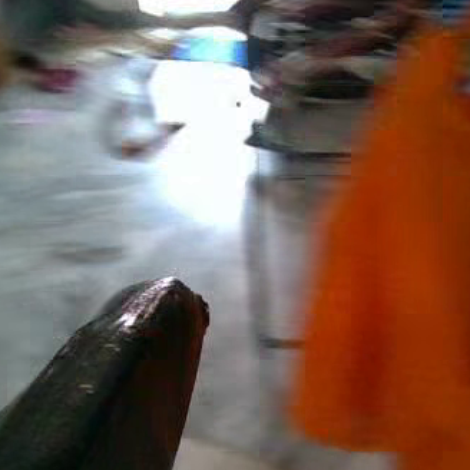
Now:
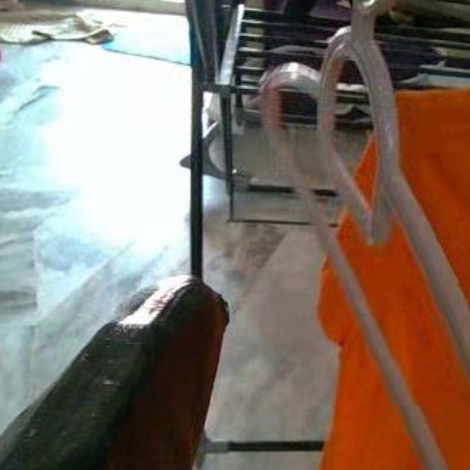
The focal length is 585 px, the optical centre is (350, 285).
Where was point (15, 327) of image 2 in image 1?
[110, 271]
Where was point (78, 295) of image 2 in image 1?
[158, 247]
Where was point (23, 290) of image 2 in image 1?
[116, 246]
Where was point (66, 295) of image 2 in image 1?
[149, 247]
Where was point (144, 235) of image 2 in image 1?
[209, 200]
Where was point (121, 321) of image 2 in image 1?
on the gripper
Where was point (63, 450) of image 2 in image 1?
on the gripper
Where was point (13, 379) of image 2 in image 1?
hidden
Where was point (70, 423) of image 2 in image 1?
on the gripper
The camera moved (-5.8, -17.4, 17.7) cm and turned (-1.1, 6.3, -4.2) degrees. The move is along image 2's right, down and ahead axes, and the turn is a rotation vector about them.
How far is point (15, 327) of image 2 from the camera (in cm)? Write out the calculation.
Same point in image 1: (110, 271)
Lens distortion: small
Corrected for the turn = (110, 271) rotated by (1.1, -6.3, 4.2) degrees = (33, 238)
Disparity in y = 238 − 327 = -89 px
Pixels from centre = 238 − 285 = -47 px
Depth = (focal length × move down − pixels from centre × move ahead) / disparity = (585 × (-17.4) − (-47) × 17.7) / (-89) = (-10179 − (-831.9)) / (-89) = -9347.1 / (-89) = 105.0 cm
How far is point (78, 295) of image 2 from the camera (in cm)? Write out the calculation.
Same point in image 1: (158, 247)
Lens distortion: small
Corrected for the turn = (158, 247) rotated by (1.1, -6.3, 4.2) degrees = (87, 217)
Disparity in y = 217 − 295 = -78 px
Pixels from centre = 217 − 285 = -68 px
Depth = (focal length × move down − pixels from centre × move ahead) / disparity = (585 × (-17.4) − (-68) × 17.7) / (-78) = (-10179 − (-1203.6)) / (-78) = -8975.4 / (-78) = 115.1 cm
